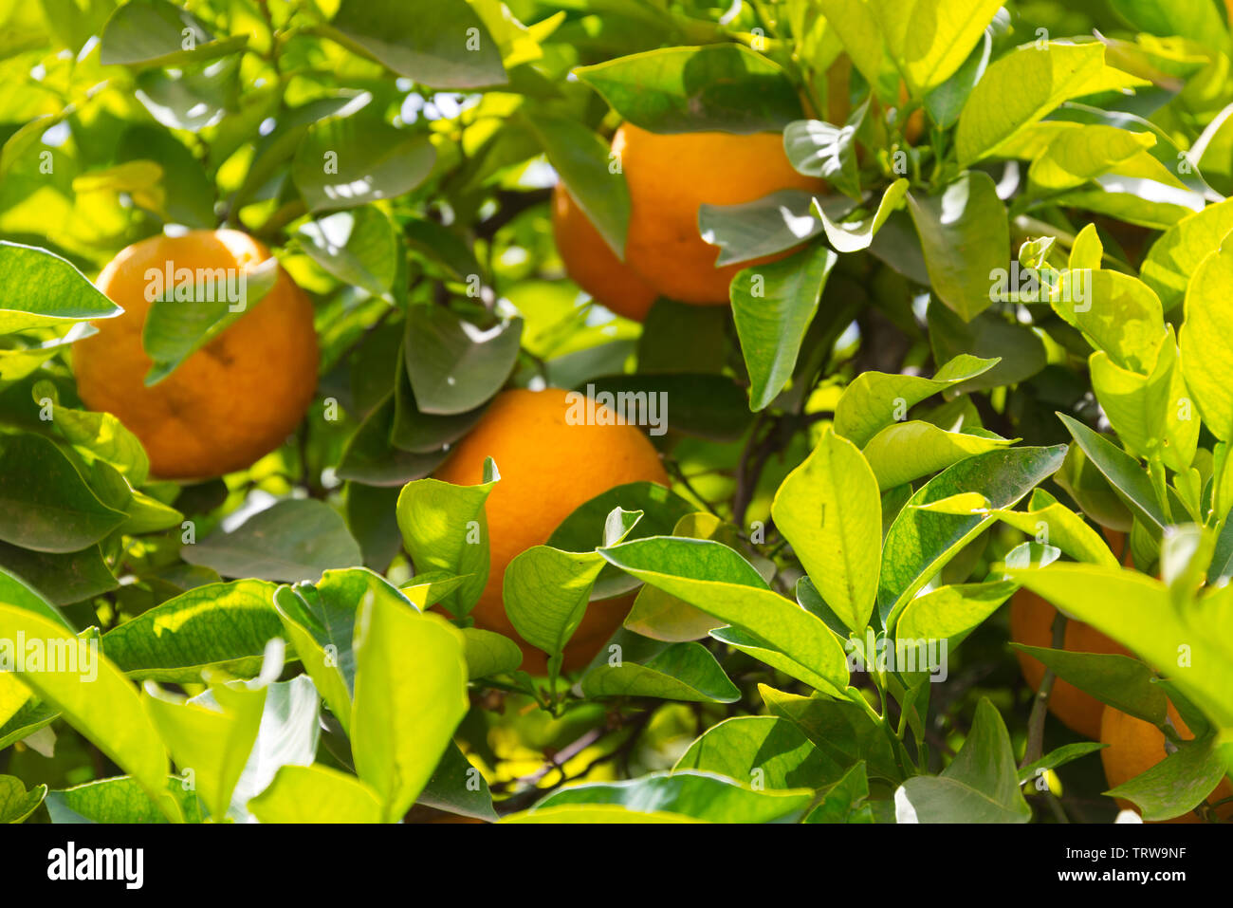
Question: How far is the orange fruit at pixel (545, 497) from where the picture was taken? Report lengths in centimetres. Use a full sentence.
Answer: The orange fruit at pixel (545, 497) sits 49.0 cm from the camera.

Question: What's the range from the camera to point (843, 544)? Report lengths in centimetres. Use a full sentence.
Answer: Point (843, 544) is at a depth of 37.0 cm.

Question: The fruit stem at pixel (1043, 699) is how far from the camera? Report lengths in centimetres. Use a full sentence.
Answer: The fruit stem at pixel (1043, 699) has a depth from the camera of 44.9 cm.

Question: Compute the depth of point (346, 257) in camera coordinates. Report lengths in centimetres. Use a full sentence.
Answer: Measured from the camera, point (346, 257) is 51.6 cm away.

